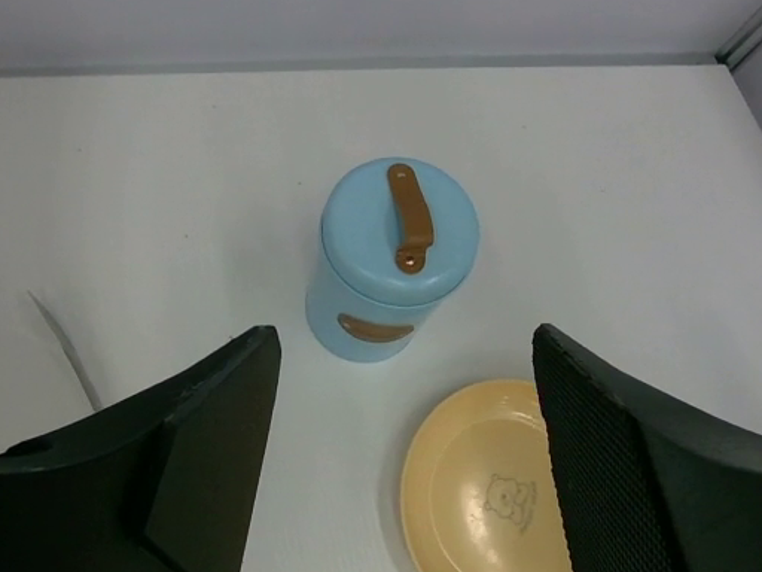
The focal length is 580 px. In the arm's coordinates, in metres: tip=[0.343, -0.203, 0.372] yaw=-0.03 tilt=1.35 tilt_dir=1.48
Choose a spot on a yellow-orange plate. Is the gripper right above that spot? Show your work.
Yellow-orange plate: at (484, 532)
Spot straight below the gripper: (296, 487)
Offset right in the picture ≈ 0.155 m
Offset up in the picture ≈ -0.031 m
Picture right, in the arm's axes = (cos(yaw), sin(yaw)) = (cos(-0.03), sin(-0.03)) = (1.000, -0.030)
Picture up, in the arm's axes = (-sin(yaw), cos(yaw)) = (0.030, 1.000)
Move = offset right × picture right + offset up × picture up = 0.155 × (1.000, -0.030) + (-0.031) × (0.030, 1.000) = (0.154, -0.036) m
Target = tip + move = (0.343, -0.203) + (0.154, -0.036) = (0.497, -0.239) m
Length of the move = √(0.154² + (-0.036)²) = 0.158 m
Lined up (within 0.02 m)? 0.158 ≥ 0.02, so no
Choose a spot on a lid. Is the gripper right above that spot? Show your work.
Lid: at (401, 249)
Spot straight below the gripper: (296, 487)
Offset right in the picture ≈ 0.042 m
Offset up in the picture ≈ 0.125 m
Picture right, in the arm's axes = (cos(yaw), sin(yaw)) = (cos(-0.03), sin(-0.03)) = (1.000, -0.030)
Picture up, in the arm's axes = (-sin(yaw), cos(yaw)) = (0.030, 1.000)
Move = offset right × picture right + offset up × picture up = 0.042 × (1.000, -0.030) + 0.125 × (0.030, 1.000) = (0.046, 0.124) m
Target = tip + move = (0.343, -0.203) + (0.046, 0.124) = (0.389, -0.079) m
Length of the move = √(0.046² + 0.124²) = 0.132 m
Lined up (within 0.02 m)? 0.132 ≥ 0.02, so no
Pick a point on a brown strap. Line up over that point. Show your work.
Brown strap: at (405, 188)
Spot straight below the gripper: (296, 487)
Offset right in the picture ≈ 0.045 m
Offset up in the picture ≈ 0.170 m
Picture right, in the arm's axes = (cos(yaw), sin(yaw)) = (cos(-0.03), sin(-0.03)) = (1.000, -0.030)
Picture up, in the arm's axes = (-sin(yaw), cos(yaw)) = (0.030, 1.000)
Move = offset right × picture right + offset up × picture up = 0.045 × (1.000, -0.030) + 0.170 × (0.030, 1.000) = (0.050, 0.169) m
Target = tip + move = (0.343, -0.203) + (0.050, 0.169) = (0.393, -0.034) m
Length of the move = √(0.050² + 0.169²) = 0.176 m
Lined up already (within 0.02 m)? 0.176 ≥ 0.02, so no
